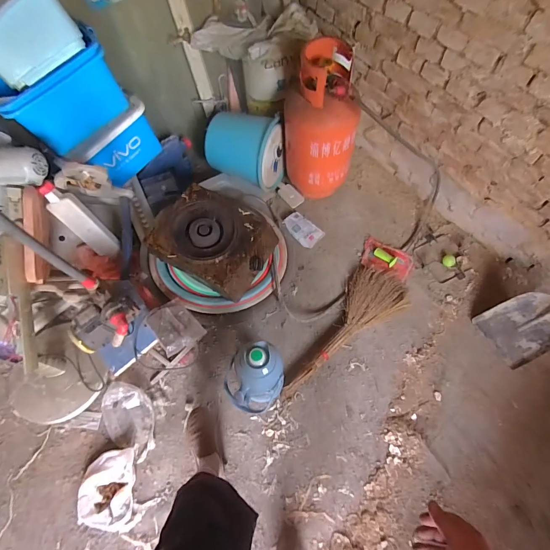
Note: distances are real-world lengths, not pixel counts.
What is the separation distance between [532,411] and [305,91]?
4.635 ft

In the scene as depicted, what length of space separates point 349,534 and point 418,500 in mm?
249

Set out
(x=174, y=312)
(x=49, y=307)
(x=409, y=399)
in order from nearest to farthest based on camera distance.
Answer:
(x=174, y=312)
(x=409, y=399)
(x=49, y=307)

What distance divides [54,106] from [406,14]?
1.254 m

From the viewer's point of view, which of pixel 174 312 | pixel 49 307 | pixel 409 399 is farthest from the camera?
pixel 49 307

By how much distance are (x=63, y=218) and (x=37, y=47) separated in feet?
1.620

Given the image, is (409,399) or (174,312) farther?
(409,399)

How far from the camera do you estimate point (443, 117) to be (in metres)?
1.315

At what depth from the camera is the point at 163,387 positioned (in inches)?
48.71

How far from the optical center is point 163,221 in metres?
1.097

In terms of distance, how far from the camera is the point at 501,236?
54.42 inches

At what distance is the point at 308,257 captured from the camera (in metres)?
1.505

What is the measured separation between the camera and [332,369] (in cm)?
126.1

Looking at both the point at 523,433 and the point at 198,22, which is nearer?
the point at 523,433

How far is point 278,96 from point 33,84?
0.891m

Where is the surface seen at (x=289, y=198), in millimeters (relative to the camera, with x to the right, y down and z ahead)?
(73, -384, 1650)

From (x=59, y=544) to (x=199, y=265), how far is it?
3.150 feet

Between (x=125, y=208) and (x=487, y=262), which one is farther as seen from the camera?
(x=487, y=262)

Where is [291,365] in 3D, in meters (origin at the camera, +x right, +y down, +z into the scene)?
(0.063, 0.354, 1.289)

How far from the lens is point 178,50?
1.399m

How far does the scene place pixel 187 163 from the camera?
1689 millimetres

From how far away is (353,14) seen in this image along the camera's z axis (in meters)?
1.321

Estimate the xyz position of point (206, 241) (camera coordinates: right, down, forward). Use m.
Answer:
(-0.228, -0.111, 1.094)
